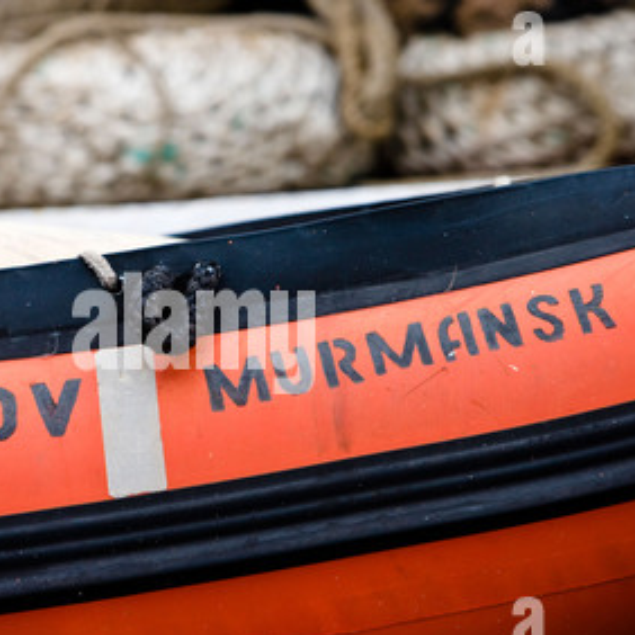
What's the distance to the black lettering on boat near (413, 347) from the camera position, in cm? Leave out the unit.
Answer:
146
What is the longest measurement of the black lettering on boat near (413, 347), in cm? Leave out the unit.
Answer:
39
